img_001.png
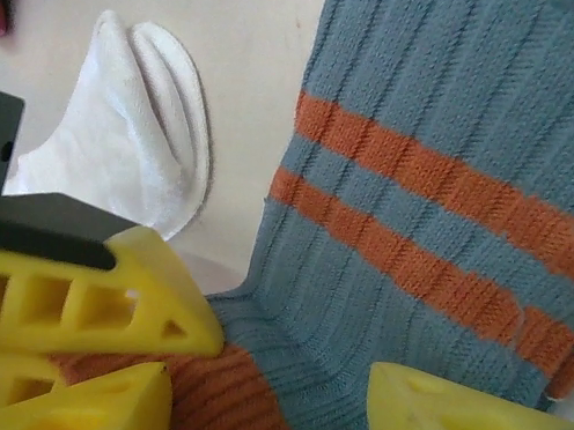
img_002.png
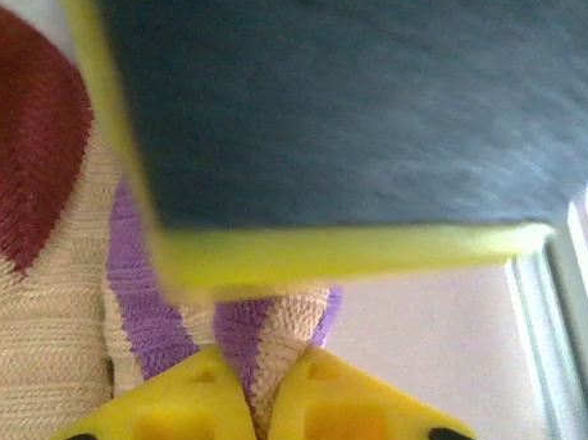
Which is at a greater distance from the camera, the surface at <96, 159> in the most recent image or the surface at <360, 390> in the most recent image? the surface at <96, 159> in the most recent image
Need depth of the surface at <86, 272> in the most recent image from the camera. 10.9cm
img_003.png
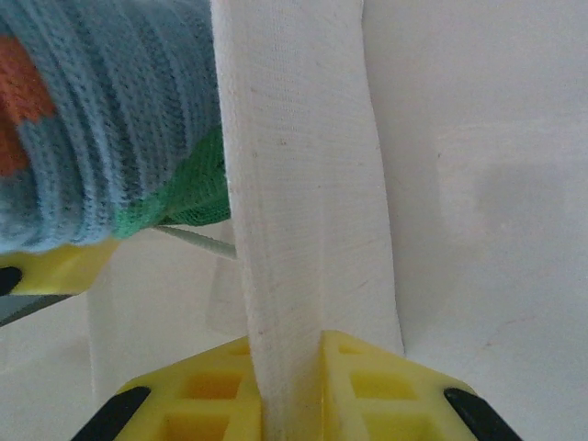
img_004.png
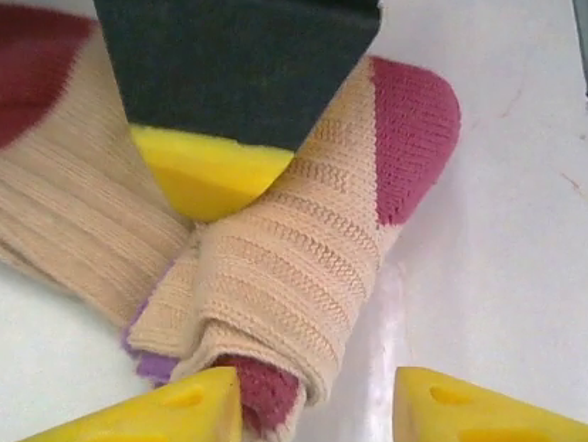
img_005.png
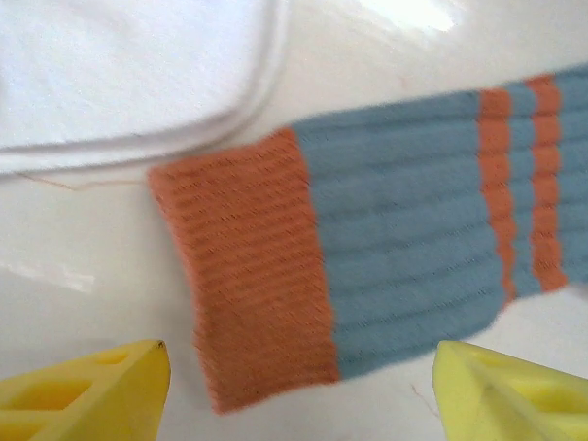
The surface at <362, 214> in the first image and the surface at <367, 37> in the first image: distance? 4.1cm
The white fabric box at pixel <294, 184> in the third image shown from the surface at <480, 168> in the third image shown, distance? 8.7cm
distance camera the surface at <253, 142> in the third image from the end 7.3cm
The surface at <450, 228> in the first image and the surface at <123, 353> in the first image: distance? 7.4cm
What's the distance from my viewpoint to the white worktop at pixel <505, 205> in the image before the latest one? 20.5cm
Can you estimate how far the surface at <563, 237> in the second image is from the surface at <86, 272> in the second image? 15.1cm
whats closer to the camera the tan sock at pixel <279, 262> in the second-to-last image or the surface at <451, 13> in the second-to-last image the tan sock at pixel <279, 262> in the second-to-last image
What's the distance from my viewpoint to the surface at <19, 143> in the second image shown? 9.2cm
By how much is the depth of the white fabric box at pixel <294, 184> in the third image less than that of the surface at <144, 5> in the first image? 8.5cm
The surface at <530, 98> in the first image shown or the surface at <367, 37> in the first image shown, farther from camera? the surface at <367, 37> in the first image shown
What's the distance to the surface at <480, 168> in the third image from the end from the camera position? 13.5cm
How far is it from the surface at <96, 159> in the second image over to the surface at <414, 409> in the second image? 8.5cm
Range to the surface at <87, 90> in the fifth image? 9.9cm
